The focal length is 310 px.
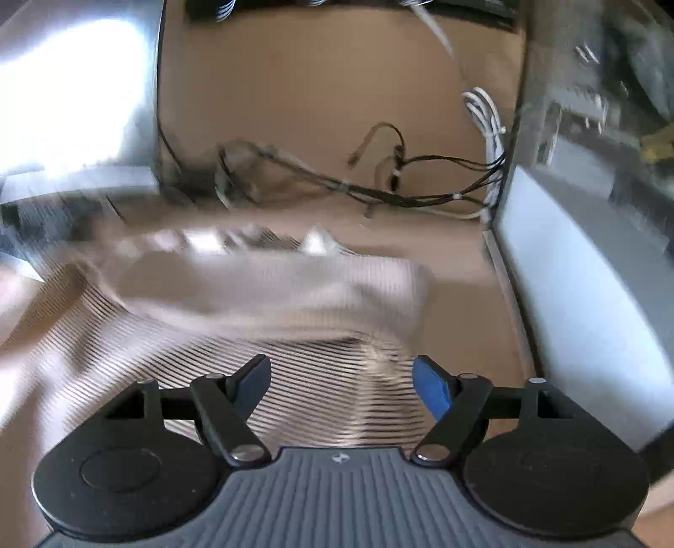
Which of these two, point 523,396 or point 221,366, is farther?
point 221,366

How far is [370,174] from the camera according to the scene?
41.6cm

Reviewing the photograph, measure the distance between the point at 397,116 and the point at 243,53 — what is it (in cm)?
24.5

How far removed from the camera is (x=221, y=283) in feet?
0.914

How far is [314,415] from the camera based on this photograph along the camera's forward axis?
178 mm

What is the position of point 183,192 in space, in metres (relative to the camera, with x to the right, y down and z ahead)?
(-0.237, -0.138, 0.420)

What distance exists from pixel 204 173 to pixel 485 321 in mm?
417

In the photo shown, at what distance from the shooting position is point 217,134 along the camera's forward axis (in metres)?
0.436

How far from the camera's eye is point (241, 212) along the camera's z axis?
0.414m

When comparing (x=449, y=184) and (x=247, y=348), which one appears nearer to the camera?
(x=247, y=348)

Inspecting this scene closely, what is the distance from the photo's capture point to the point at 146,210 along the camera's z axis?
416 mm

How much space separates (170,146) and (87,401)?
47.0 cm

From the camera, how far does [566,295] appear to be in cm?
18.8

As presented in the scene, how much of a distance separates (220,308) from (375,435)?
0.534 ft

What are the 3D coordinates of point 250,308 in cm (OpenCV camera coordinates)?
(-7.6, 2.0, 25.6)

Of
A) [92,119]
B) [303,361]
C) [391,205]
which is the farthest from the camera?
[391,205]

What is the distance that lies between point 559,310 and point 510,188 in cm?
18.9

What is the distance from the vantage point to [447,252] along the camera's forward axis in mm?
368

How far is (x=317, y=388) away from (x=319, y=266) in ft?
0.456

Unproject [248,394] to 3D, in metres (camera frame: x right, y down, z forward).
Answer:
(-0.030, 0.036, 0.097)

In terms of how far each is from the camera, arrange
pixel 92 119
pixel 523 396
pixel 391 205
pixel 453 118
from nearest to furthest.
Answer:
pixel 523 396
pixel 92 119
pixel 453 118
pixel 391 205

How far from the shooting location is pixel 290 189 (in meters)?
0.451

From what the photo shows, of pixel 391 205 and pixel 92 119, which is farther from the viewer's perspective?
pixel 391 205
